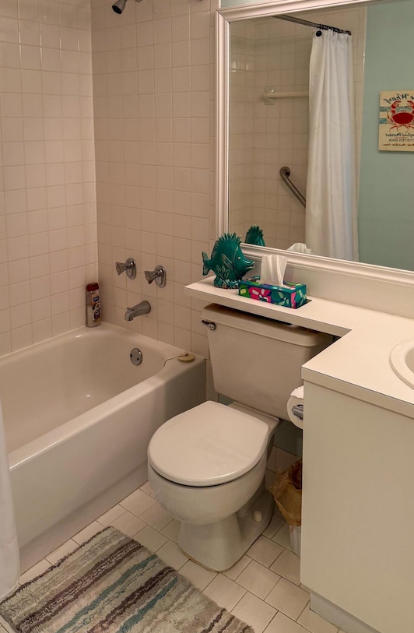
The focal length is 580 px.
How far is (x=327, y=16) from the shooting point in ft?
6.01

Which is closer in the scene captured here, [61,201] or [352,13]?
[352,13]

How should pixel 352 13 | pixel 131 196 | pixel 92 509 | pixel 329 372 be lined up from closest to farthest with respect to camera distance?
pixel 329 372 < pixel 352 13 < pixel 92 509 < pixel 131 196

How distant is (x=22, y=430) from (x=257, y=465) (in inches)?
46.1

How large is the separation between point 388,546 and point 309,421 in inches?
14.2

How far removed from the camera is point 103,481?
6.95 feet

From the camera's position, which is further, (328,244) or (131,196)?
(131,196)

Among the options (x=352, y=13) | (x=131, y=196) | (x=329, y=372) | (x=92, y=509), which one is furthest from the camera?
(x=131, y=196)

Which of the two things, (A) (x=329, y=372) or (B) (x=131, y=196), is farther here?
(B) (x=131, y=196)

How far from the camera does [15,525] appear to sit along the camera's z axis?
5.35ft

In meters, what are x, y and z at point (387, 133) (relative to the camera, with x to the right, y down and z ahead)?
(0.55, -0.55, 1.77)

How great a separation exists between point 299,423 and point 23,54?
71.2 inches

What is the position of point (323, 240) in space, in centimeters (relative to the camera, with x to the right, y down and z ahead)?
(39, -26, 197)

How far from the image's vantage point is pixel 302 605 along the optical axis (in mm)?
1797

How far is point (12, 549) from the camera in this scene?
1594 millimetres

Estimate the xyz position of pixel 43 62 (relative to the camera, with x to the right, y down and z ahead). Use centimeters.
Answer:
(-67, -105, 239)

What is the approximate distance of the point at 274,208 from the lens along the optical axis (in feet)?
6.86

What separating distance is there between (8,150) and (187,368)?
1.15 m

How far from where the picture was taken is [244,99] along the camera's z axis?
2.09 metres

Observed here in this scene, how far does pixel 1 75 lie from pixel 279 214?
1223mm

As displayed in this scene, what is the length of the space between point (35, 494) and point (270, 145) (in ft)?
4.71

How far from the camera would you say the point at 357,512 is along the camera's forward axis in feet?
4.97

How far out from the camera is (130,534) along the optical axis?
2092mm
